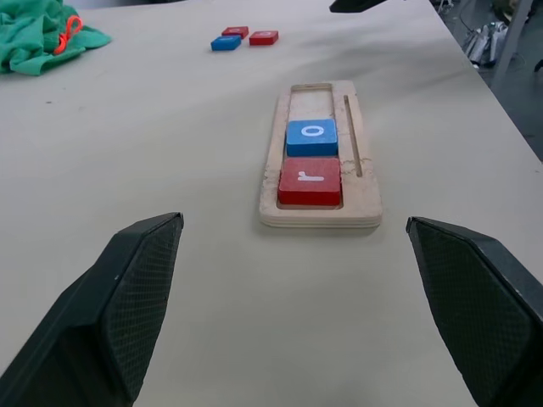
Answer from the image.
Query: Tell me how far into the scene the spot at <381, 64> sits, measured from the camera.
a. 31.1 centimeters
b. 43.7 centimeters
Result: a
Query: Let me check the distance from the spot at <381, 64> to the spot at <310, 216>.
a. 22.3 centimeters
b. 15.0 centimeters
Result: a
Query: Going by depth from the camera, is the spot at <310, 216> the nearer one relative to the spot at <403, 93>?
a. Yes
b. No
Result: a
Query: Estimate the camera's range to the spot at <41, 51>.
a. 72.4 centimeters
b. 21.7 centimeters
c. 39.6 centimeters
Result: c
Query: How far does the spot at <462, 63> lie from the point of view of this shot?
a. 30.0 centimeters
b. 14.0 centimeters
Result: a
